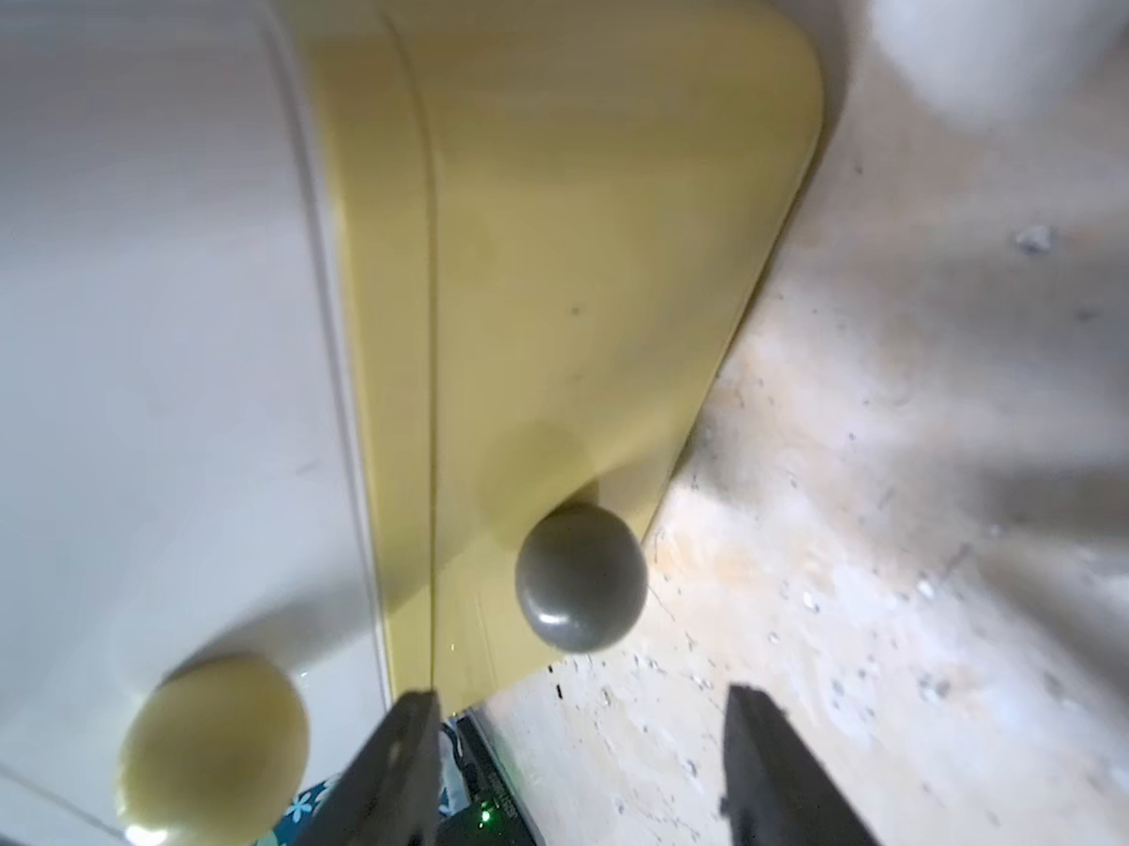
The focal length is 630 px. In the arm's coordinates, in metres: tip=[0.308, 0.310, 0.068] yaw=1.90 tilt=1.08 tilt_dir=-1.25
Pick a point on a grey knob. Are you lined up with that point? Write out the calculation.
Grey knob: at (581, 578)
Spot straight below the gripper: (833, 592)
Gap right in the image ≈ -0.023 m
Gap up in the image ≈ 0.001 m
Image right, in the arm's axes = (cos(yaw), sin(yaw)) = (cos(1.90), sin(1.90)) = (-0.323, 0.946)
Image up, in the arm's axes = (-sin(yaw), cos(yaw)) = (-0.946, -0.323)
Move = gap right × image right + gap up × image up = -0.023 × (-0.323, 0.946) + 0.001 × (-0.946, -0.323) = (0.006, -0.022) m
Target = tip + move = (0.308, 0.310) + (0.006, -0.022) = (0.314, 0.288) m
Distance to move = √(0.006² + (-0.022)²) = 0.023 m
Lined up (within 0.02 m)? 0.023 ≥ 0.02, so no
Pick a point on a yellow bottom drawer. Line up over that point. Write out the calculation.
Yellow bottom drawer: at (561, 258)
Spot straight below the gripper: (833, 592)
Gap right in the image ≈ -0.013 m
Gap up in the image ≈ 0.064 m
Image right, in the arm's axes = (cos(yaw), sin(yaw)) = (cos(1.90), sin(1.90)) = (-0.323, 0.946)
Image up, in the arm's axes = (-sin(yaw), cos(yaw)) = (-0.946, -0.323)
Move = gap right × image right + gap up × image up = -0.013 × (-0.323, 0.946) + 0.064 × (-0.946, -0.323) = (-0.056, -0.033) m
Target = tip + move = (0.308, 0.310) + (-0.056, -0.033) = (0.252, 0.277) m
Distance to move = √((-0.056)² + (-0.033)²) = 0.065 m
Already lined up (within 0.02 m)? 0.065 ≥ 0.02, so no
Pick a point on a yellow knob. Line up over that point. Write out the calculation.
Yellow knob: at (217, 759)
Spot straight below the gripper: (833, 592)
Gap right in the image ≈ -0.028 m
Gap up in the image ≈ -0.011 m
Image right, in the arm's axes = (cos(yaw), sin(yaw)) = (cos(1.90), sin(1.90)) = (-0.323, 0.946)
Image up, in the arm's axes = (-sin(yaw), cos(yaw)) = (-0.946, -0.323)
Move = gap right × image right + gap up × image up = -0.028 × (-0.323, 0.946) + (-0.011) × (-0.946, -0.323) = (0.019, -0.023) m
Target = tip + move = (0.308, 0.310) + (0.019, -0.023) = (0.327, 0.287) m
Distance to move = √(0.019² + (-0.023)²) = 0.030 m
Already lined up (within 0.02 m)? 0.030 ≥ 0.02, so no
